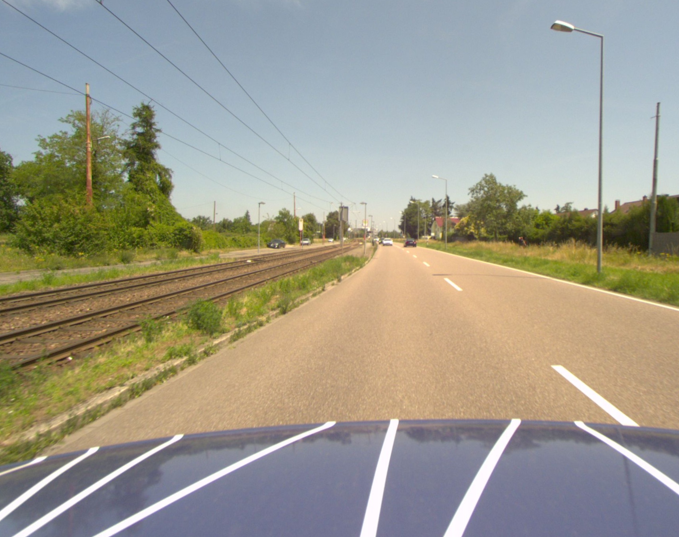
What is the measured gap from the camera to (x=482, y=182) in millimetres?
46359

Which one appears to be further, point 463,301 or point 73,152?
point 73,152

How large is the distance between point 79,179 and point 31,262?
23.8 metres

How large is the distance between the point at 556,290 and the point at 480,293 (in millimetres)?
2464

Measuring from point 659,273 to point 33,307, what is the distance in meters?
19.8

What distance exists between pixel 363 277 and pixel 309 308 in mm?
6356

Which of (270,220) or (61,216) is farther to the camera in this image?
(270,220)

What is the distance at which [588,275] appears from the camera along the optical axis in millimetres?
12290

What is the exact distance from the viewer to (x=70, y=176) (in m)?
35.6

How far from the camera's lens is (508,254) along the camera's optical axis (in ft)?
77.0

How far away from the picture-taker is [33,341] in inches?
276

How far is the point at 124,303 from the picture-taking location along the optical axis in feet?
34.9

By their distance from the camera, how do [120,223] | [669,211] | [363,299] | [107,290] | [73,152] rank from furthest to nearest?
1. [73,152]
2. [120,223]
3. [669,211]
4. [107,290]
5. [363,299]

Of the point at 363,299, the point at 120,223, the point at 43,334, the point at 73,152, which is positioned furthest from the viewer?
the point at 73,152

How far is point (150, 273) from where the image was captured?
17187 mm

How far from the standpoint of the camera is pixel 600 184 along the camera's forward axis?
1049 cm

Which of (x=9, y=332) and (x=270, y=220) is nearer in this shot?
(x=9, y=332)

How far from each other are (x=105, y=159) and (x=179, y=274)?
29.1 meters

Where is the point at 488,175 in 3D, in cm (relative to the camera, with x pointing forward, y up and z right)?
(4651, 1290, 2095)

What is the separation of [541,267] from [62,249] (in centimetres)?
2633

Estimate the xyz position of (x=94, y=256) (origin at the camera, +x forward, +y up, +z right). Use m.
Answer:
(24.25, 0.84, -14.29)

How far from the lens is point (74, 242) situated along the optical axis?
23.9 metres

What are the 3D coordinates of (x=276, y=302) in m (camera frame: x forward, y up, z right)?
(9.11, -0.79, -1.39)
